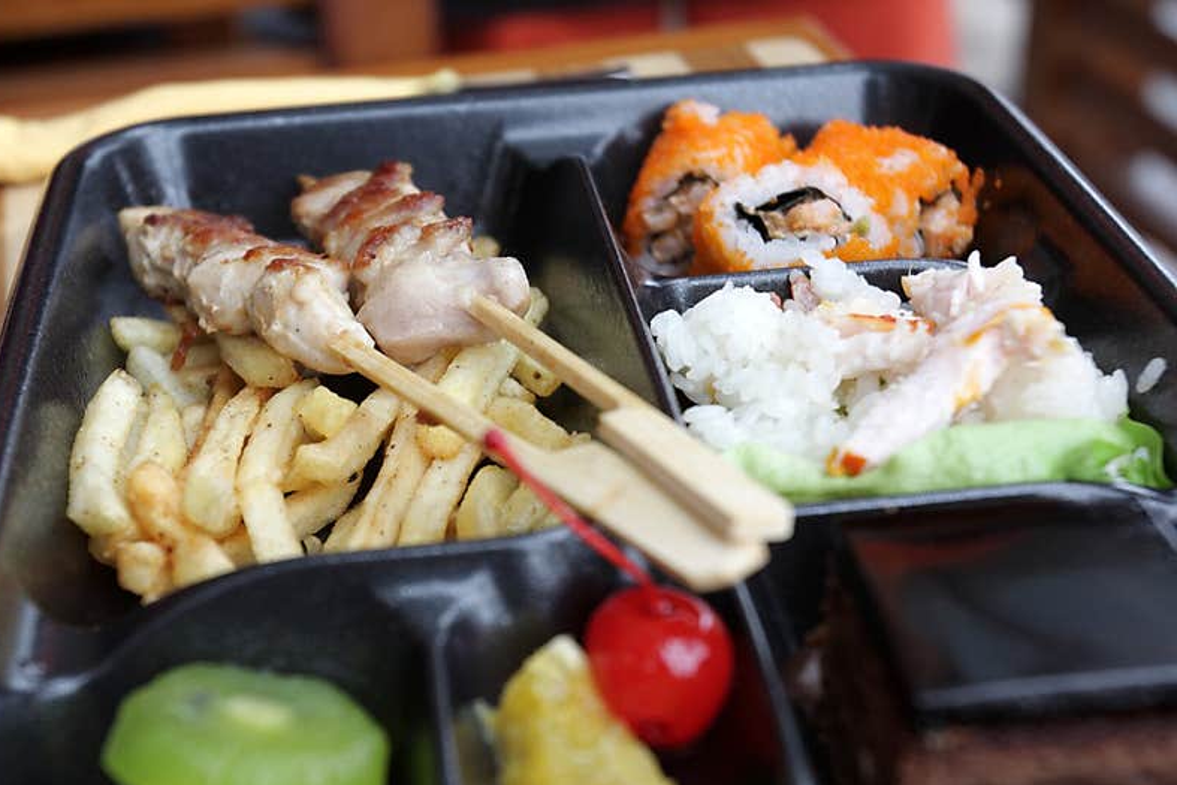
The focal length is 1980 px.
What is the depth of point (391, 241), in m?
0.38
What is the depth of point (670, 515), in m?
0.28
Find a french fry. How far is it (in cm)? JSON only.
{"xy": [397, 473], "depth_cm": 34.0}
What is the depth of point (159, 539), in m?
0.33
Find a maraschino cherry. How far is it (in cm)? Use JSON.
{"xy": [645, 639], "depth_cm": 28.3}
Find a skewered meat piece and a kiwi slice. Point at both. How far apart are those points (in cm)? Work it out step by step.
Skewered meat piece: at (243, 280), depth ≈ 37.3 cm
Kiwi slice: at (247, 746), depth ≈ 27.3 cm
Difference across the image ≈ 7.6 cm
Depth difference = 37.3 − 27.3 = 10.0 cm
Total distance = √(difference across the image² + depth difference²) = √(7.6² + 10.0²) = 12.6 cm
